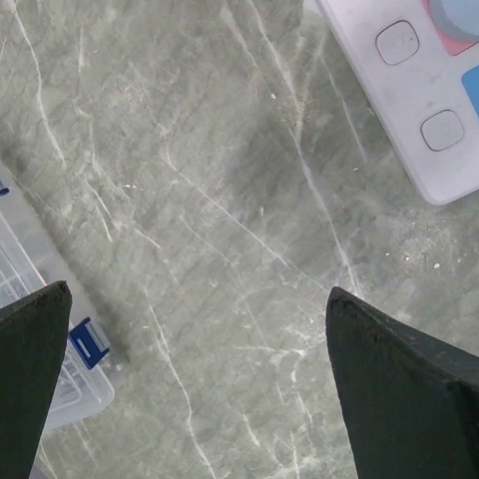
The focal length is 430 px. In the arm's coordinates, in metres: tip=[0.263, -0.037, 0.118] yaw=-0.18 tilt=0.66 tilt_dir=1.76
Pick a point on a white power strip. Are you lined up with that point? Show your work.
White power strip: pixel (408, 67)
Where the gripper would land if lowered vertically: (256, 223)
Error right in the image ≈ 0.069 m
Error up in the image ≈ 0.080 m
Image right, in the arm's axes = (cos(yaw), sin(yaw)) = (cos(-0.18), sin(-0.18)) = (0.984, -0.179)
Image up, in the arm's axes = (-sin(yaw), cos(yaw)) = (0.179, 0.984)
Move = error right × image right + error up × image up = 0.069 × (0.984, -0.179) + 0.080 × (0.179, 0.984) = (0.082, 0.066) m
New position = tip + move = (0.263, -0.037) + (0.082, 0.066) = (0.345, 0.029) m
Length of the move = √(0.082² + 0.066²) = 0.105 m
Lined up (within 0.02 m)? 0.105 ≥ 0.02, so no
